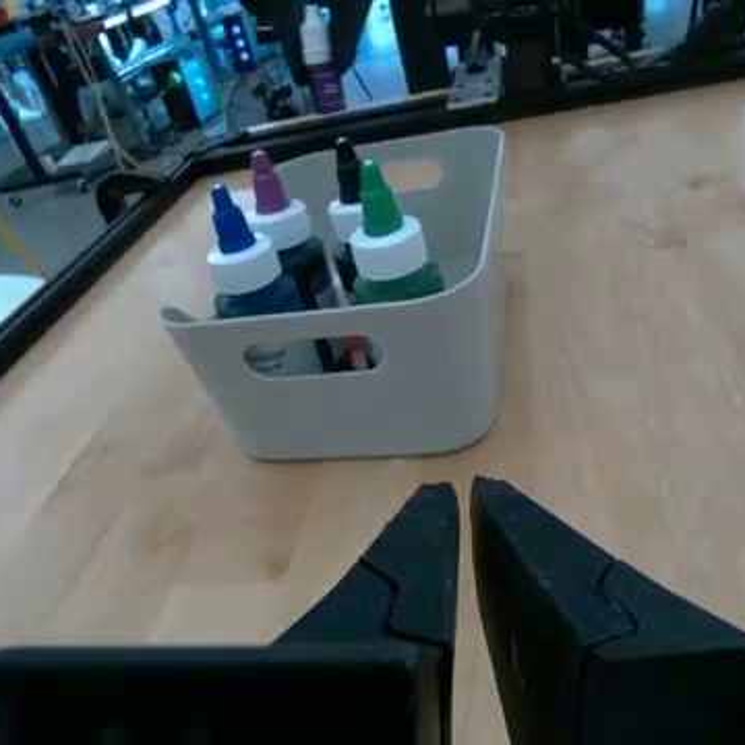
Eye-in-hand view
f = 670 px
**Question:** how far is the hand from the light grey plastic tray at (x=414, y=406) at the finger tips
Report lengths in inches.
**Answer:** 6.4

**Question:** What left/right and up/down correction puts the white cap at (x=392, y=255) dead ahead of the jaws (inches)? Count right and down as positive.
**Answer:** (-0.5, -0.6)

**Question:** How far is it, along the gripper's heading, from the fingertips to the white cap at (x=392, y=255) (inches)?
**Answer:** 5.6

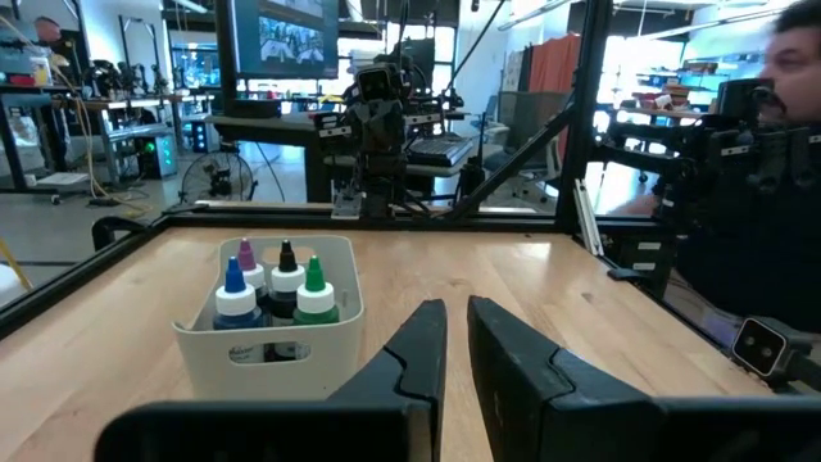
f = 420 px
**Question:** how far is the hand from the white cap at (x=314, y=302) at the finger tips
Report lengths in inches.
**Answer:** 8.2

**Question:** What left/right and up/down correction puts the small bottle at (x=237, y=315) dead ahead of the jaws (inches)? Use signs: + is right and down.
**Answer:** (-5.4, 3.9)

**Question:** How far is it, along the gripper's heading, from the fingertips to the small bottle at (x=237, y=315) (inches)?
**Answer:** 6.4

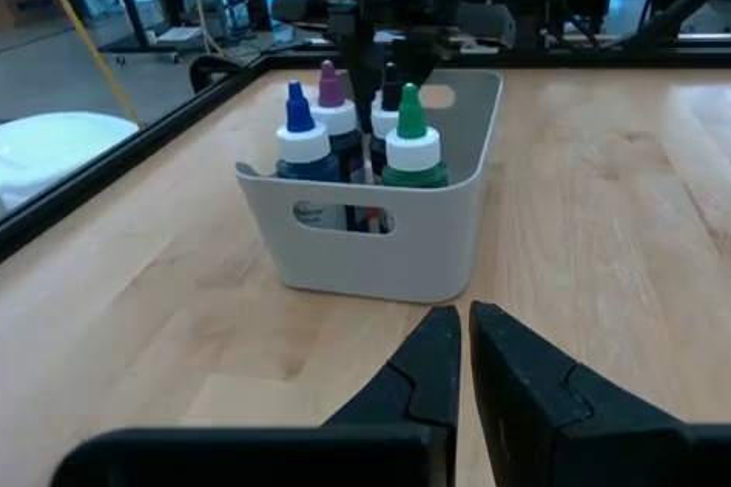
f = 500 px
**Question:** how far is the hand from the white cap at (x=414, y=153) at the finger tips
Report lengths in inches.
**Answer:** 5.7

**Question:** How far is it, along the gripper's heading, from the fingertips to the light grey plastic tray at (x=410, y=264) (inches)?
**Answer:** 6.0

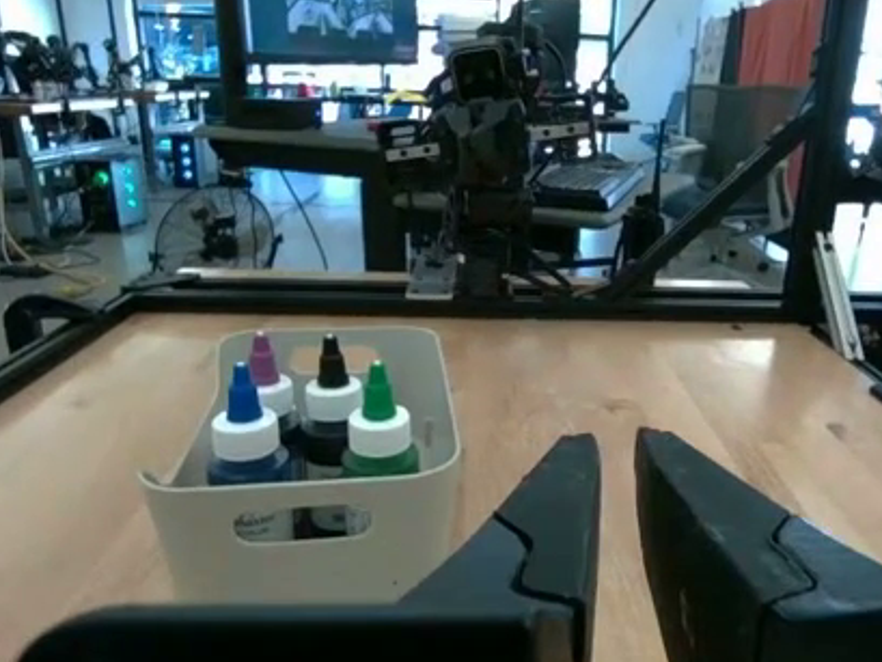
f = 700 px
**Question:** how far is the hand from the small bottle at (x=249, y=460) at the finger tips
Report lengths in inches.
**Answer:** 9.2

